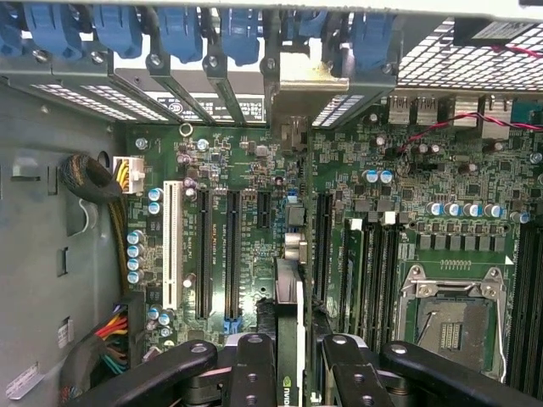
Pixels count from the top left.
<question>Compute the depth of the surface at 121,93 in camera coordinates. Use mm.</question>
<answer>about 143 mm</answer>
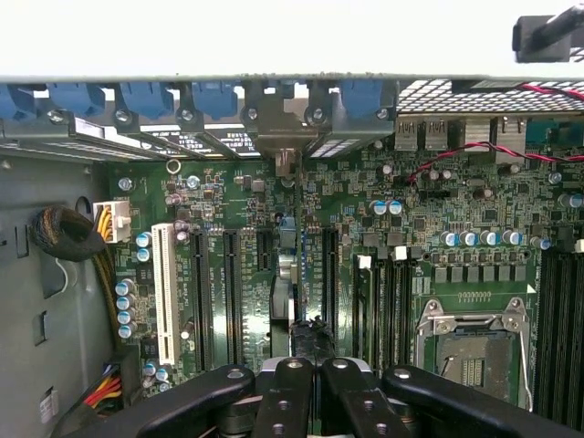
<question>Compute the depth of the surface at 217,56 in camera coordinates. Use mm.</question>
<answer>about 71 mm</answer>
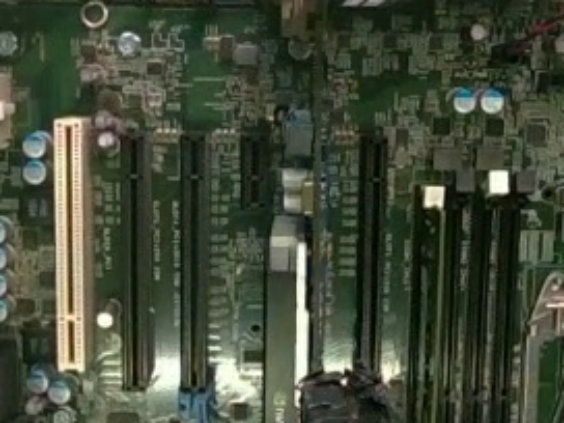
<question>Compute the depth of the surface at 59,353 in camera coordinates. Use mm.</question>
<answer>about 280 mm</answer>
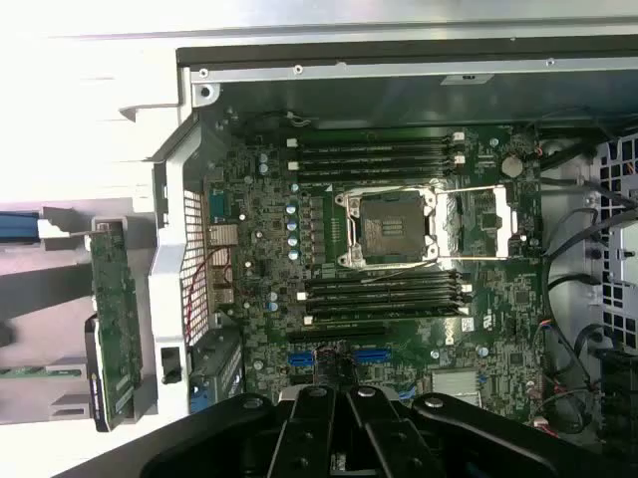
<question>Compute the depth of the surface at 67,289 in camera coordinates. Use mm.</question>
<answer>about 327 mm</answer>
